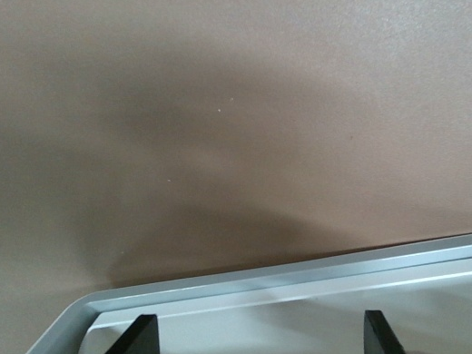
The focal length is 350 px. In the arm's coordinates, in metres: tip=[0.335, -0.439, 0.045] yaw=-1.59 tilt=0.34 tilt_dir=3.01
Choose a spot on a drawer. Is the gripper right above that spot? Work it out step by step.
Drawer: pixel (301, 279)
Where the gripper would land: (269, 272)
Error right in the image: about 0.018 m
Error up in the image: about -0.004 m
Image right, in the arm's axes = (cos(yaw), sin(yaw)) = (cos(-1.59), sin(-1.59)) = (-0.019, -1.000)
Image up, in the arm's axes = (-sin(yaw), cos(yaw)) = (1.000, -0.019)
Move = error right * image right + error up * image up = 0.018 * (-0.019, -1.000) + (-0.004) * (1.000, -0.019) = (-0.004, -0.018) m
Target = tip + move = (0.335, -0.439) + (-0.004, -0.018) = (0.331, -0.457) m
Length of the move = sqrt((-0.004)^2 + (-0.018)^2) = 0.018 m
Lined up (within 0.02 m)? 0.018 < 0.02, so yes
